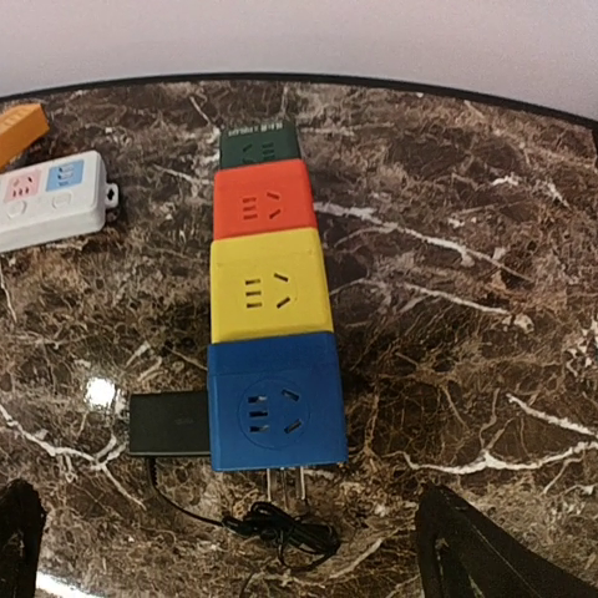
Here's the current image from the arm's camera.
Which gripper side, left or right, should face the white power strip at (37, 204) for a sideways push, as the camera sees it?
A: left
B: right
A
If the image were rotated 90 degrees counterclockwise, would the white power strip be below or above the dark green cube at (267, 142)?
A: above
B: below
B
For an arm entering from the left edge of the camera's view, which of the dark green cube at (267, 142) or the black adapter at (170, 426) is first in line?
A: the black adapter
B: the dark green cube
A
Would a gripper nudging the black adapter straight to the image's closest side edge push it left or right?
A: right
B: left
B
